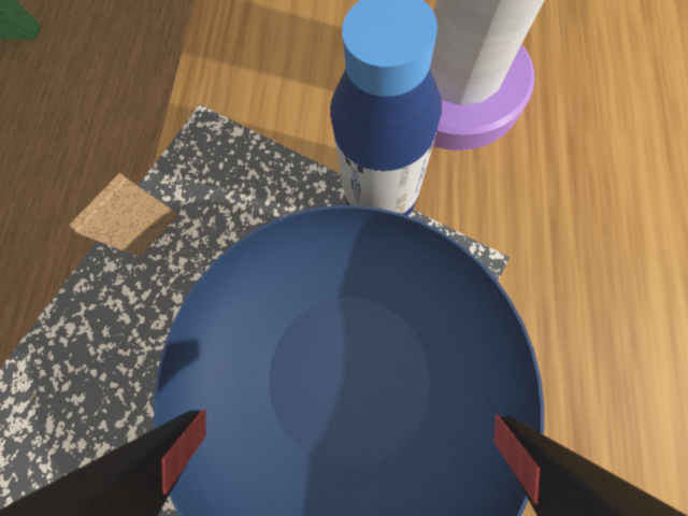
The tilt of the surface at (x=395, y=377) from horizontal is 0°.
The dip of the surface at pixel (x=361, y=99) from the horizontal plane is 68°.
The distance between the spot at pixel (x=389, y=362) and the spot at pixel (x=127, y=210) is 17.3 cm.
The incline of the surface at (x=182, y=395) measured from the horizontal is 70°.
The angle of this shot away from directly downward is 15°.
